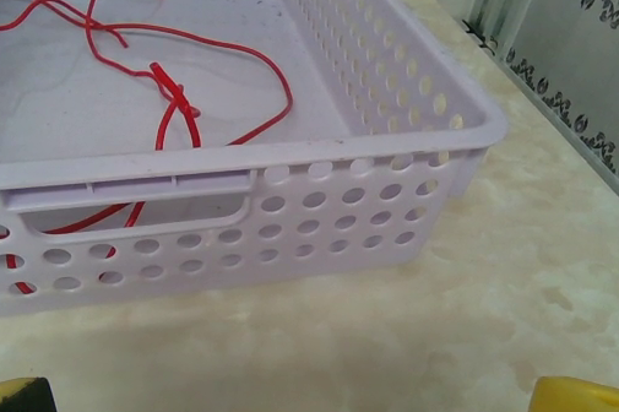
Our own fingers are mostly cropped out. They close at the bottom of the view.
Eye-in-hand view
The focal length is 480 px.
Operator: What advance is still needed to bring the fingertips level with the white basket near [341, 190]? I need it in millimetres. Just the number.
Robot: 85
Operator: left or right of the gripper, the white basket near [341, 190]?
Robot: right
